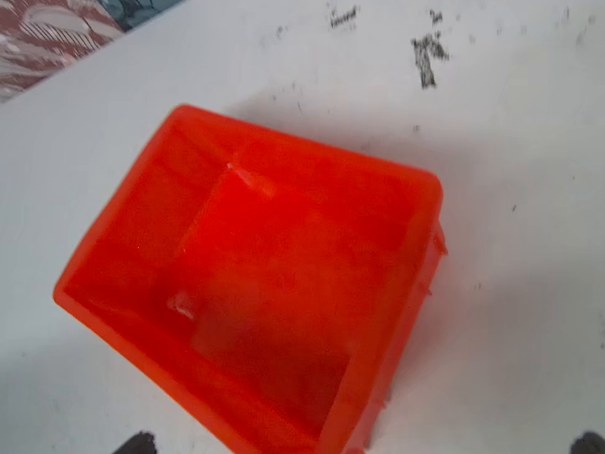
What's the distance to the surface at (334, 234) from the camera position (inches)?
10
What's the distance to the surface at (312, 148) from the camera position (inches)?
8
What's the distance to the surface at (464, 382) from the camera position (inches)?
8
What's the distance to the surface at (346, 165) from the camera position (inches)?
8
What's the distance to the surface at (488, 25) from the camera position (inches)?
11
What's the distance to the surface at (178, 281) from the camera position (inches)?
12
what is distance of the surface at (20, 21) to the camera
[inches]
20
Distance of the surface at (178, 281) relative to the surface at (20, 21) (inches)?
16
